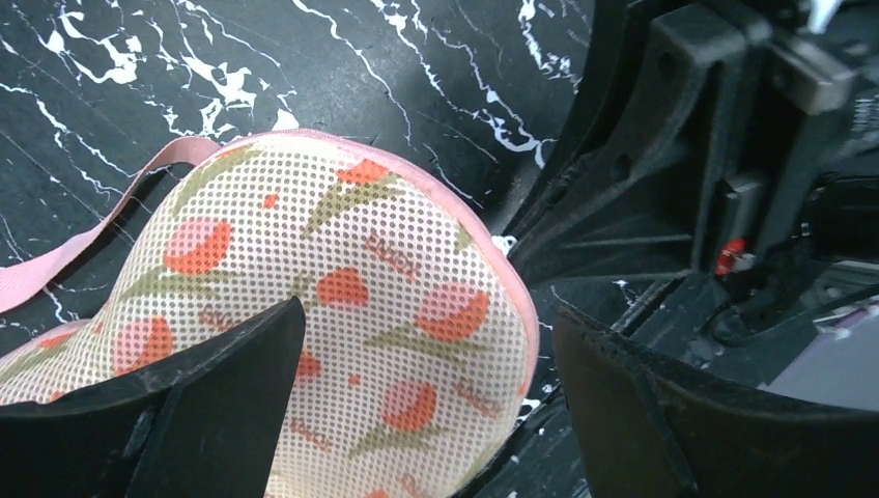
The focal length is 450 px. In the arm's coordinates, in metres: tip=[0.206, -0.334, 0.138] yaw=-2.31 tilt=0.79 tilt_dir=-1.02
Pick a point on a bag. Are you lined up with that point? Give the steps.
Bag: pixel (303, 215)
Going straight down, the gripper lands at: (411, 295)
Error right in the picture ≈ -0.038 m
Error up in the picture ≈ 0.030 m
Picture right, in the arm's axes = (cos(yaw), sin(yaw)) = (cos(-2.31), sin(-2.31)) = (-0.674, -0.739)
Picture up, in the arm's axes = (-sin(yaw), cos(yaw)) = (0.739, -0.674)
Move = error right × picture right + error up × picture up = -0.038 × (-0.674, -0.739) + 0.030 × (0.739, -0.674) = (0.048, 0.008) m
Goal = tip + move = (0.206, -0.334) + (0.048, 0.008) = (0.254, -0.326) m
Distance to move = √(0.048² + 0.008²) = 0.049 m
Lined up (within 0.02 m)? 0.049 ≥ 0.02, so no
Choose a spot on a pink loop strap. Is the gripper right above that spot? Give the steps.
Pink loop strap: pixel (28, 275)
Going straight down, the gripper lands at: (411, 295)
Error right in the picture ≈ -0.176 m
Error up in the picture ≈ -0.003 m
Picture right, in the arm's axes = (cos(yaw), sin(yaw)) = (cos(-2.31), sin(-2.31)) = (-0.674, -0.739)
Picture up, in the arm's axes = (-sin(yaw), cos(yaw)) = (0.739, -0.674)
Move = error right × picture right + error up × picture up = -0.176 × (-0.674, -0.739) + (-0.003) × (0.739, -0.674) = (0.116, 0.132) m
Goal = tip + move = (0.206, -0.334) + (0.116, 0.132) = (0.322, -0.202) m
Distance to move = √(0.116² + 0.132²) = 0.176 m
Lined up (within 0.02 m)? 0.176 ≥ 0.02, so no
